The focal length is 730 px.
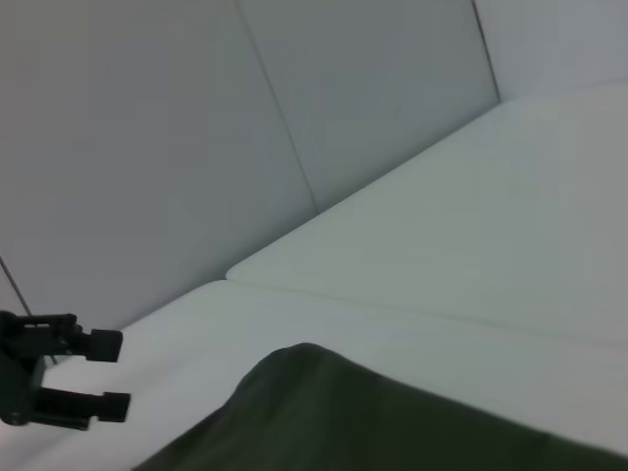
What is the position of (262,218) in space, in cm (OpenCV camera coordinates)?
(-6.6, -2.2, 94.1)

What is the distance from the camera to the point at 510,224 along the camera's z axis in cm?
70.3

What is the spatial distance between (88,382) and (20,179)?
0.22 metres

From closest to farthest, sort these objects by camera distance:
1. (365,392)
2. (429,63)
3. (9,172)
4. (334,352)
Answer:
(365,392) < (334,352) < (9,172) < (429,63)

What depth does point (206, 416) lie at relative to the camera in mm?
562

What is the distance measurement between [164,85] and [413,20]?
404 mm

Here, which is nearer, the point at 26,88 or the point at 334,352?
the point at 334,352

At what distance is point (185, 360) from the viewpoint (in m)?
0.68

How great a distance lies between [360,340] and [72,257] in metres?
0.37

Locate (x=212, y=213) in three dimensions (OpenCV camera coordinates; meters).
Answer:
(-0.123, -0.026, 0.898)

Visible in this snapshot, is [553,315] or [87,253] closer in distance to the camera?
[553,315]

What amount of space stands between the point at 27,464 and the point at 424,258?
38.6 centimetres

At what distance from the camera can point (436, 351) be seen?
526 millimetres

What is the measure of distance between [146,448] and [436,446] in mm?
234

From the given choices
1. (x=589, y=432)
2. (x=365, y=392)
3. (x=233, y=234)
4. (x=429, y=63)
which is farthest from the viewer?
(x=429, y=63)

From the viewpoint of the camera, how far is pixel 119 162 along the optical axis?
82.6 cm

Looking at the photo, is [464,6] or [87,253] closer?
[87,253]

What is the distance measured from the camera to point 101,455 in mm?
561

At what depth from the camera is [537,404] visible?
0.42m

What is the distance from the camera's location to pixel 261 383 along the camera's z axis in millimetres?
557

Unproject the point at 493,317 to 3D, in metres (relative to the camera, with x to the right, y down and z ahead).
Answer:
(0.133, 0.061, 0.543)

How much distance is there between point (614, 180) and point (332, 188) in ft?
1.30

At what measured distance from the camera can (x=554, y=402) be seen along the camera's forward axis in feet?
1.38
